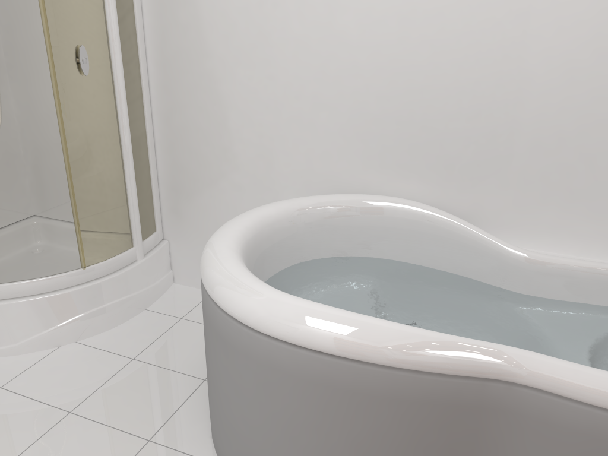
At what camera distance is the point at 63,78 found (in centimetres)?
192

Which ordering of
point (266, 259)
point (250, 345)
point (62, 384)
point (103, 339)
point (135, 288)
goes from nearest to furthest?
point (250, 345) < point (266, 259) < point (62, 384) < point (103, 339) < point (135, 288)

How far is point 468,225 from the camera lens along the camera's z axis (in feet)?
6.05

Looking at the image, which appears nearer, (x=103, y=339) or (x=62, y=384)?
(x=62, y=384)

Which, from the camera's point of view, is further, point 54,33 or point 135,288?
point 135,288

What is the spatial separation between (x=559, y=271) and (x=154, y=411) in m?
1.44

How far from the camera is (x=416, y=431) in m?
1.24

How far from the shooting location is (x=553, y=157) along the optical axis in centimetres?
182

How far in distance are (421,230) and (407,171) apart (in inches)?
10.0

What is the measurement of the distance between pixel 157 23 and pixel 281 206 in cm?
102

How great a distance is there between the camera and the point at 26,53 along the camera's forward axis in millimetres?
2545

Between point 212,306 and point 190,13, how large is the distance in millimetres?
1343

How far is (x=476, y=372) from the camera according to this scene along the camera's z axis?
46.7 inches

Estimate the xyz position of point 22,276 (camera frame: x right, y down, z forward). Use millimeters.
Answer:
(-1350, 232, 2523)

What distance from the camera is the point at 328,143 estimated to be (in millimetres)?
2125

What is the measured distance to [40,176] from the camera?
2.80 m

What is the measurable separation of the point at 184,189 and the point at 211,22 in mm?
758

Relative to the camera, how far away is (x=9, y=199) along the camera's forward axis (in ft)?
9.05

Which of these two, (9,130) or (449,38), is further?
(9,130)

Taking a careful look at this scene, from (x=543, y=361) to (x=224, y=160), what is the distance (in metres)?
1.58

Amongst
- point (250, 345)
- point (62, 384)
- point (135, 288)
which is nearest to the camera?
point (250, 345)

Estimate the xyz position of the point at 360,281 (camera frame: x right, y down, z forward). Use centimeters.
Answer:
(19, 19, 182)

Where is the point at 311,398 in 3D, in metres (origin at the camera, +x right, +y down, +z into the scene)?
(0.02, 0.40, 1.25)
